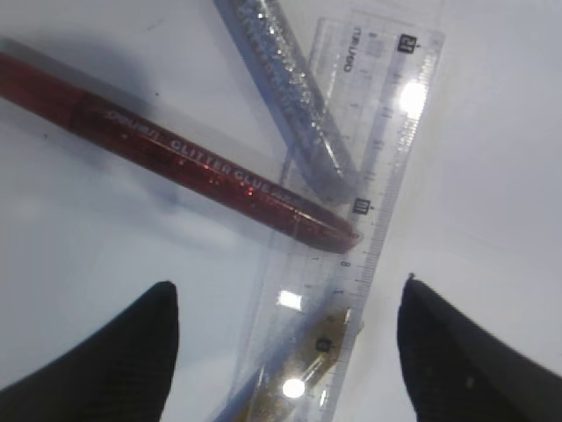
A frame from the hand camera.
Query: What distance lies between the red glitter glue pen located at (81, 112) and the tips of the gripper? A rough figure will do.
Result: It measures 8 cm.
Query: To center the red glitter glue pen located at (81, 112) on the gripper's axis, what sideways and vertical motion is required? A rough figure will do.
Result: It's 6 cm to the left and 5 cm up.
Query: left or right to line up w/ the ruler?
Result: Hmm, right.
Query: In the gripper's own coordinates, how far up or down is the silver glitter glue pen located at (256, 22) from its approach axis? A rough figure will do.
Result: Roughly 7 cm up.
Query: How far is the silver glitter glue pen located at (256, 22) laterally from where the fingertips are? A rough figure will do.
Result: It's 1 cm to the left.
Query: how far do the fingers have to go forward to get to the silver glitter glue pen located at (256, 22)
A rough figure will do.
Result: 4 cm in the pointing direction.
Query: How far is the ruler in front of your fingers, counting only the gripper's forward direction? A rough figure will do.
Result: 4 cm.
